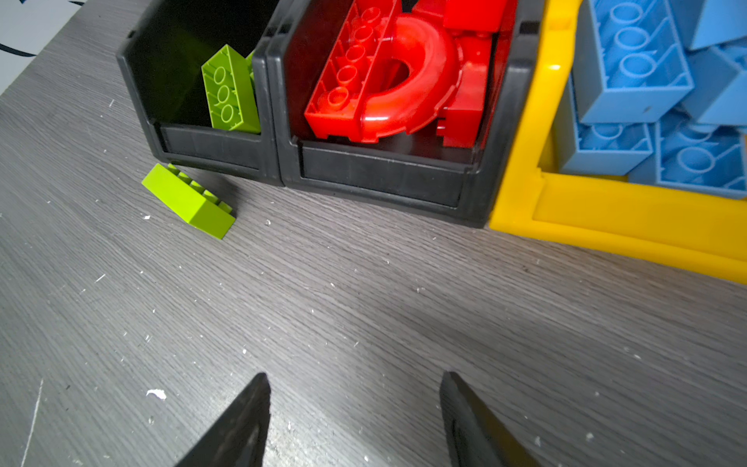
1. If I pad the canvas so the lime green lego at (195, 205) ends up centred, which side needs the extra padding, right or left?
left
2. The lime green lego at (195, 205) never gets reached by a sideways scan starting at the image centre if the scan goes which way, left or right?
right
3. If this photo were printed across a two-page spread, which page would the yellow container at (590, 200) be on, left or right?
right
